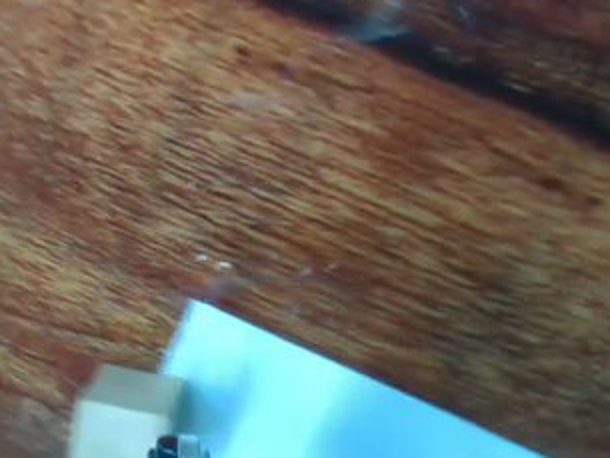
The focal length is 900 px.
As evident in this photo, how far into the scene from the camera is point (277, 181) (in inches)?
11.63

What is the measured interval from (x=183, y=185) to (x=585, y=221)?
0.416 ft

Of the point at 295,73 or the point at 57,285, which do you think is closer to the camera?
the point at 295,73

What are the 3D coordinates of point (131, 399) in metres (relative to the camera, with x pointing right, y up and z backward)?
(-0.058, -0.057, -0.294)

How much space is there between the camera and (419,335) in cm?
30.6

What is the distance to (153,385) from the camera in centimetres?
30.7

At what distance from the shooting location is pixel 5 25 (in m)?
0.286

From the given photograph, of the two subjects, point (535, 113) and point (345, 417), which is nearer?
point (535, 113)

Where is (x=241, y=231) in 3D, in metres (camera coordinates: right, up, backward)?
(-0.021, -0.001, -0.300)

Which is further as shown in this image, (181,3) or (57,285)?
(57,285)

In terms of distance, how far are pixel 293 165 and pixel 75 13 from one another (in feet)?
0.278

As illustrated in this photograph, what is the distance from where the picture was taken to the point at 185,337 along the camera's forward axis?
0.311 m

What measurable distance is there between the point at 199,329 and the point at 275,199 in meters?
0.054

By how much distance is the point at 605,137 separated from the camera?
0.287 metres

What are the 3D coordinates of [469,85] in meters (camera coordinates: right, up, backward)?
(0.049, 0.043, -0.285)

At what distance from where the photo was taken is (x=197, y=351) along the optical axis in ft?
1.024

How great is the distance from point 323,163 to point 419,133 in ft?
0.101

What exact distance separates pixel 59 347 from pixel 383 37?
153 mm

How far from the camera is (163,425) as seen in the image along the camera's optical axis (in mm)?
287

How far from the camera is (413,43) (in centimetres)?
28.2

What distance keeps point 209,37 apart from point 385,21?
0.054m
